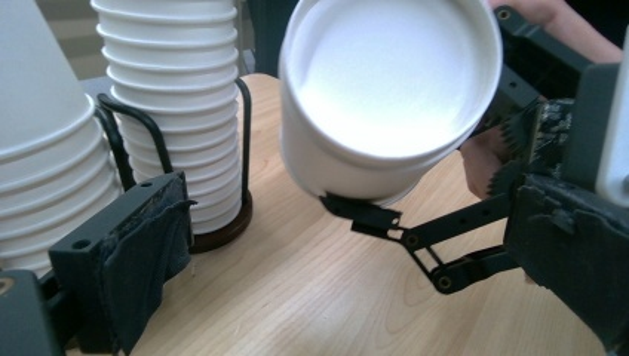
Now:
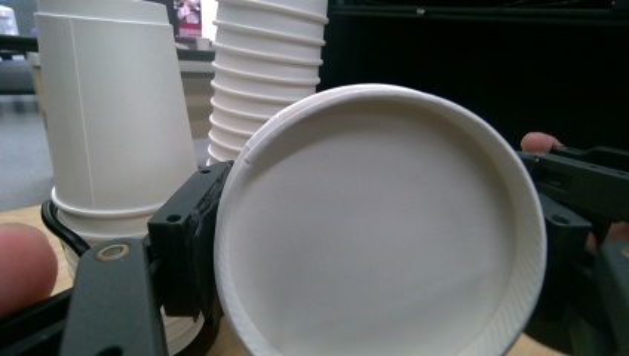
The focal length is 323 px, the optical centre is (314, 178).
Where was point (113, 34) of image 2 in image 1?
out of view
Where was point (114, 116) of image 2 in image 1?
out of view
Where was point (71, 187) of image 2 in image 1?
out of view
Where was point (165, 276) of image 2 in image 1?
on the gripper
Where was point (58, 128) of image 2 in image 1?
out of view
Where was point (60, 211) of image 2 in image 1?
out of view
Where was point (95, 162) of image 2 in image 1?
out of view
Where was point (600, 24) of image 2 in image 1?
out of view
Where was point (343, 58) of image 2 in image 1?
out of view
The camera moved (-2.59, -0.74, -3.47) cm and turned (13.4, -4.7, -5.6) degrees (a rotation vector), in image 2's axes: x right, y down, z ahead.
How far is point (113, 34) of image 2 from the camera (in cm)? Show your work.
In image 1: out of view, so can't triangulate
Estimated depth ≈ 15.4 cm
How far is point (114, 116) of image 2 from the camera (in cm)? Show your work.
In image 1: out of view, so can't triangulate
Estimated depth ≈ 16.5 cm
